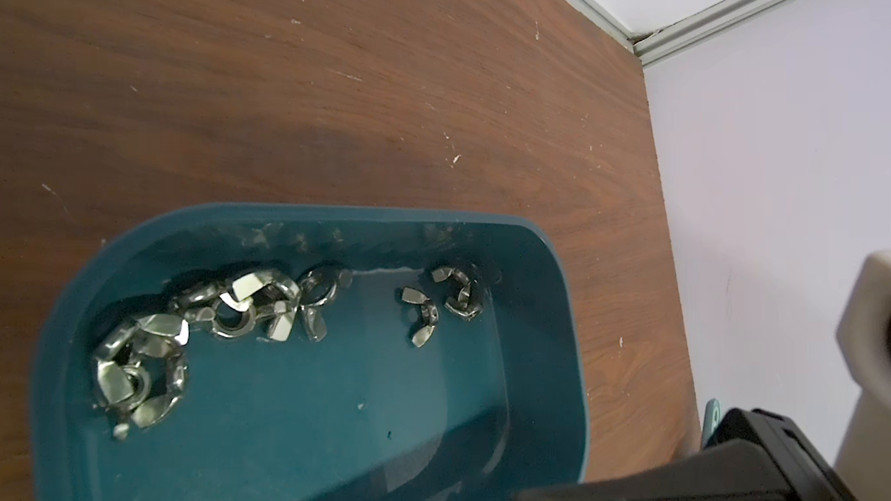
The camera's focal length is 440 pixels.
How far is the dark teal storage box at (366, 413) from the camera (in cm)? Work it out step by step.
Physical span ≈ 25.4 cm
Edge pixels: (32, 413), (586, 413)
Span in the image = 586 − 32 = 554 px
Distance from the camera = focal length × physical span / span in the image = 440 × 25.4 / 554 = 20.2 cm
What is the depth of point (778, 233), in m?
0.609
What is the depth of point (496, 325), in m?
0.320
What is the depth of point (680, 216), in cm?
68.1
